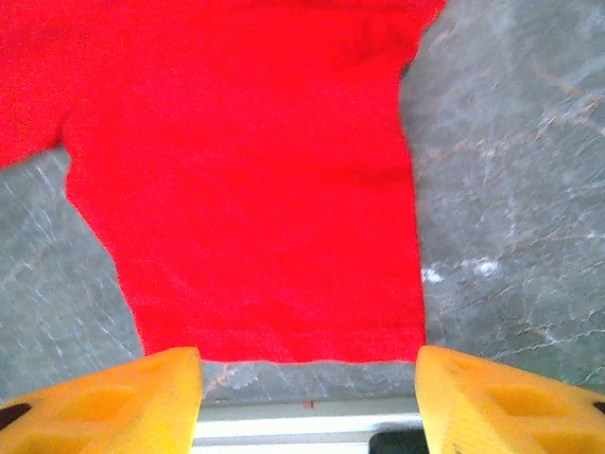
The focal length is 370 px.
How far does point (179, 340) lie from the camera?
0.22 m

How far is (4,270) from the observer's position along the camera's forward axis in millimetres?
237

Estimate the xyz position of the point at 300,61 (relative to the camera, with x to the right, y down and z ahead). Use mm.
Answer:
(-3, -74, 168)

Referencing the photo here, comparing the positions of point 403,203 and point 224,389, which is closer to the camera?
point 403,203

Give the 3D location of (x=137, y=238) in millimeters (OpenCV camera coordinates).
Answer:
(-95, 8, 208)

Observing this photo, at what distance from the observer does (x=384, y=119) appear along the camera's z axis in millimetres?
167

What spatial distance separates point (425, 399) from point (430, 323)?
11.1 cm

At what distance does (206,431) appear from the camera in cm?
22.8

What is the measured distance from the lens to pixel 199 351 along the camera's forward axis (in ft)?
0.71

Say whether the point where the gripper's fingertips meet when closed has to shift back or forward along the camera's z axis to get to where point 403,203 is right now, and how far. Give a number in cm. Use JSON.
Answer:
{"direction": "forward", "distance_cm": 8.3}

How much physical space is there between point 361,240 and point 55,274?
19.2cm

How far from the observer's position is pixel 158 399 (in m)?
0.07

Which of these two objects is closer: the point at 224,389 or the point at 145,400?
the point at 145,400

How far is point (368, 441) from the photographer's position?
0.21 meters

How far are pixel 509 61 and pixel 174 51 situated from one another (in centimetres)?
15.3

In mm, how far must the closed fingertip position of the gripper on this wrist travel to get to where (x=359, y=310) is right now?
104

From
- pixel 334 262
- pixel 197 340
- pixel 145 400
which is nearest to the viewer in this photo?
pixel 145 400

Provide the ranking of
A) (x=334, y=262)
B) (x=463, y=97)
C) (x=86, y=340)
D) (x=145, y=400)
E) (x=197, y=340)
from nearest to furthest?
(x=145, y=400) → (x=463, y=97) → (x=334, y=262) → (x=197, y=340) → (x=86, y=340)

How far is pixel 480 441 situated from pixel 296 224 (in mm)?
137

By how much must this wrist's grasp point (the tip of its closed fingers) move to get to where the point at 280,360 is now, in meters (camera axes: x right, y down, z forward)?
(-0.015, 0.043, 0.117)

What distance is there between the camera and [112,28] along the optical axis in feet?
0.60

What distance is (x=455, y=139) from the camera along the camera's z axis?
0.545 feet

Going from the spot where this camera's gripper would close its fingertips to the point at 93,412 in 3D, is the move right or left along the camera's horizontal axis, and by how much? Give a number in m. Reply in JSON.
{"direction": "left", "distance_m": 0.042}

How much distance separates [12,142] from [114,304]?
0.11 meters

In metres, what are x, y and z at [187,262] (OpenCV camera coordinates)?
(-0.066, 0.021, 0.206)

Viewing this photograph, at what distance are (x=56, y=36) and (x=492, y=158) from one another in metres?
0.22

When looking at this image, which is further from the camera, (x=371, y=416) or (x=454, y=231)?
(x=371, y=416)
